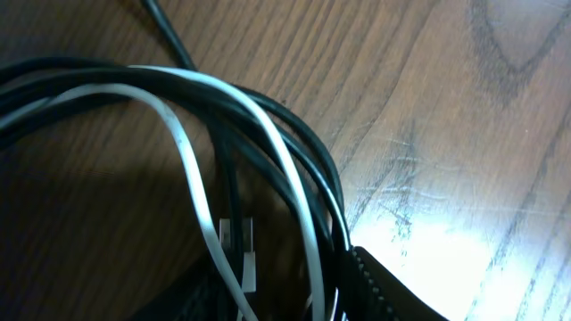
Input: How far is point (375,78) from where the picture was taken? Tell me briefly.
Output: Point (375,78) has a depth from the camera of 12.1 centimeters.
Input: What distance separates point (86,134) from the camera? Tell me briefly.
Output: The depth of point (86,134) is 10.4 centimeters.
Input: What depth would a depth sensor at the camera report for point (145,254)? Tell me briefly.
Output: The range from the camera to point (145,254) is 10.5 centimeters.
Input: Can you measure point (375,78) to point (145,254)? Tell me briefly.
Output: In the real scene, point (375,78) and point (145,254) are separated by 11.3 centimeters, point to point.
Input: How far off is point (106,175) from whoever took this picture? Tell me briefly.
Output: Seen from the camera, point (106,175) lies at a depth of 10.4 centimeters.
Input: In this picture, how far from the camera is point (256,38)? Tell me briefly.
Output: The estimated depth of point (256,38) from the camera is 11.4 centimeters.
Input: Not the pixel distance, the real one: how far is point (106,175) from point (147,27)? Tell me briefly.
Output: As the crow flies, point (106,175) to point (147,27) is 5.7 centimeters.
